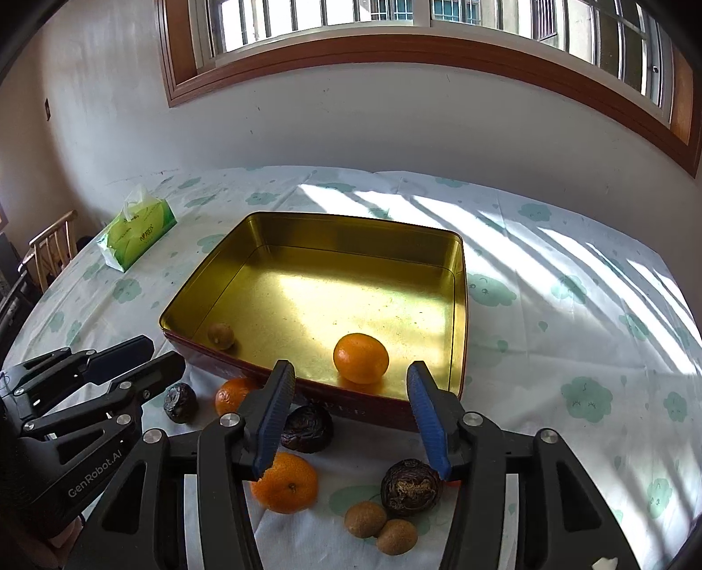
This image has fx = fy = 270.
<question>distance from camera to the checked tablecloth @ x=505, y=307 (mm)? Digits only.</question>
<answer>checked tablecloth not found</answer>
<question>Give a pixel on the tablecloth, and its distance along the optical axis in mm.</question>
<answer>x=574, y=306, 234 mm</answer>
